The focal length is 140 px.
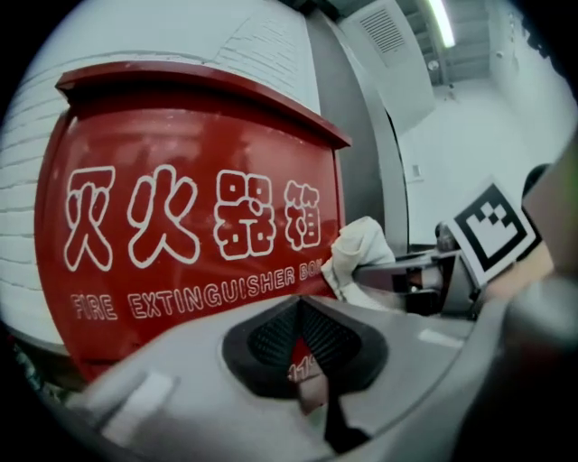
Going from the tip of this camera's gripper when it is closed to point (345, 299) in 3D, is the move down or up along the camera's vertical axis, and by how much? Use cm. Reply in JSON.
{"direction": "down", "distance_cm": 3.8}

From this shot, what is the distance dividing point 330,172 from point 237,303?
180mm

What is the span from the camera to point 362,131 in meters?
0.346

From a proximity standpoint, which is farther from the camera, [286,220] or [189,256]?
[286,220]

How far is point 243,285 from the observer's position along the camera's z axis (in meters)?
0.098

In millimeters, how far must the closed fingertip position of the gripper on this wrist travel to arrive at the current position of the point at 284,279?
22

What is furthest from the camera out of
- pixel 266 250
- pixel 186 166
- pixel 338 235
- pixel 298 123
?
pixel 338 235

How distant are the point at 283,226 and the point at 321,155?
10.9 cm

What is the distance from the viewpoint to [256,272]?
4.14 inches

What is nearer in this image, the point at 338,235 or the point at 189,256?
the point at 189,256

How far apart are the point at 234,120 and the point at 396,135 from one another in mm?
3639

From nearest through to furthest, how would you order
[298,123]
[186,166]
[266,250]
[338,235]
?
[186,166] < [266,250] < [298,123] < [338,235]

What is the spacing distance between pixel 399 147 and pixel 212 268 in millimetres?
3607

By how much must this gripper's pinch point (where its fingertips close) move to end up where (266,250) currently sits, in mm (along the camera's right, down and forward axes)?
(-31, -36, 1)

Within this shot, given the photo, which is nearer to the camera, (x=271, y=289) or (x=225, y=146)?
(x=225, y=146)

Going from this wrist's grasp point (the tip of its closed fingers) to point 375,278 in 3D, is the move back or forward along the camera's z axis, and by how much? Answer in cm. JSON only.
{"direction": "forward", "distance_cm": 2.5}

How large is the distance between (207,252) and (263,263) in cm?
4.4

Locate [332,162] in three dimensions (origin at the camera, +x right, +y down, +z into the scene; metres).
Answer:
(0.054, -0.094, 0.177)

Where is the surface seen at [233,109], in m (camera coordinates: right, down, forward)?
(-0.055, -0.108, 0.092)

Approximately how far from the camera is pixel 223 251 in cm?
8.9

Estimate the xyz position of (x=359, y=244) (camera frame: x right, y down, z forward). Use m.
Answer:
(0.077, 0.018, 0.150)

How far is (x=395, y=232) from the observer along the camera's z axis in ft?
1.249

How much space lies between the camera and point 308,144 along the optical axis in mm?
147

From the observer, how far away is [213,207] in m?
0.086

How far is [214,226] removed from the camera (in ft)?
0.283

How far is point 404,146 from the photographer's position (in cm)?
212.9

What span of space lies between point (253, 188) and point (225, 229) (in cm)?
4.0
